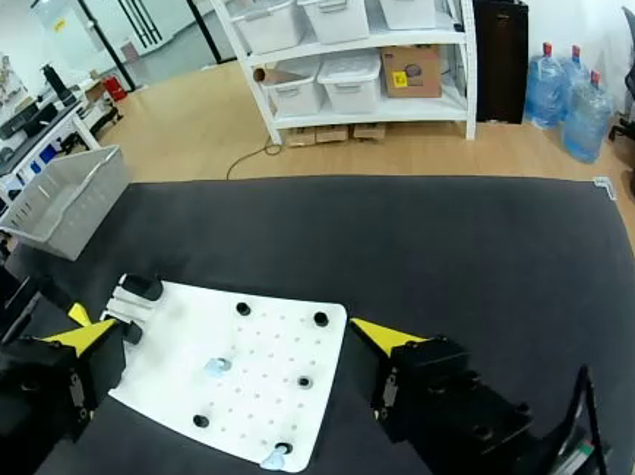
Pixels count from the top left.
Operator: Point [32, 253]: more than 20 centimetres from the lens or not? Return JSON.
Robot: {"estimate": true}
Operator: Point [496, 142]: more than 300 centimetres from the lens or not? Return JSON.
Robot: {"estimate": false}
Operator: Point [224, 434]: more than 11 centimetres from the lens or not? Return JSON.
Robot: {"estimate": true}
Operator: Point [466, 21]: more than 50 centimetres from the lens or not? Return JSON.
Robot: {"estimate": true}
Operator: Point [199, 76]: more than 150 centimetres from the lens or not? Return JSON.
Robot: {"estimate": true}
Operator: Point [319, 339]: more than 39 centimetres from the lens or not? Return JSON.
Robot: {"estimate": false}
